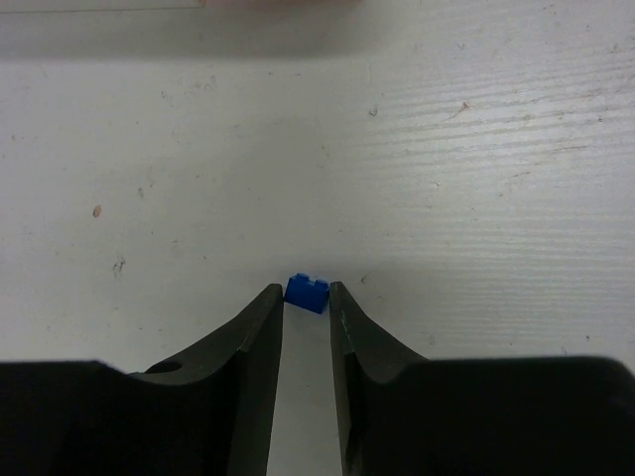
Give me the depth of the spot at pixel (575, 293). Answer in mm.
135

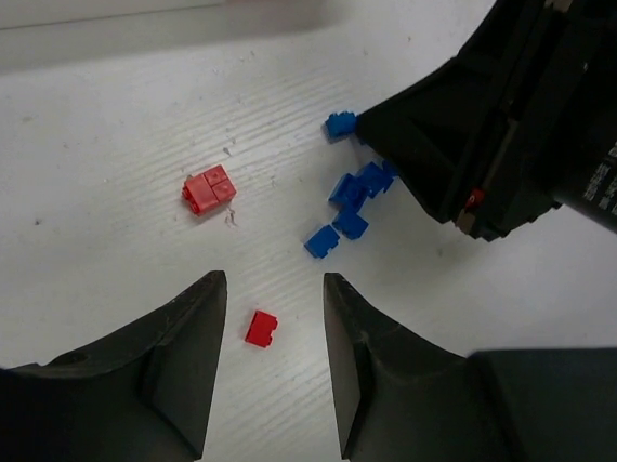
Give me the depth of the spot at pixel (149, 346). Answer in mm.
81

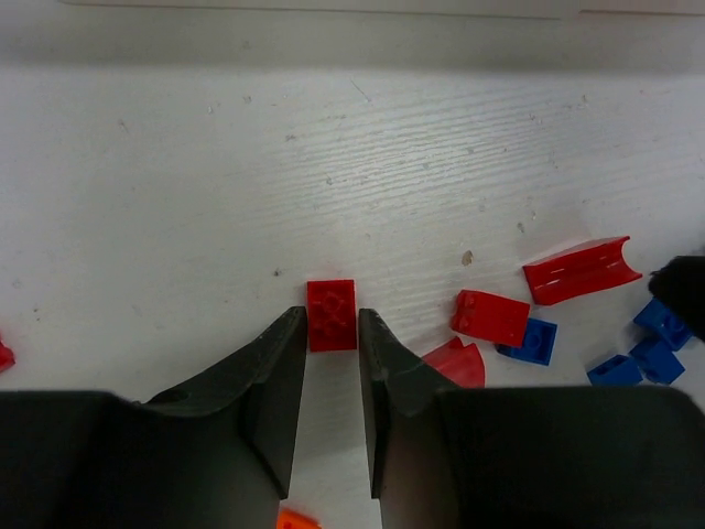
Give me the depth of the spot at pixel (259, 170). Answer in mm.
153

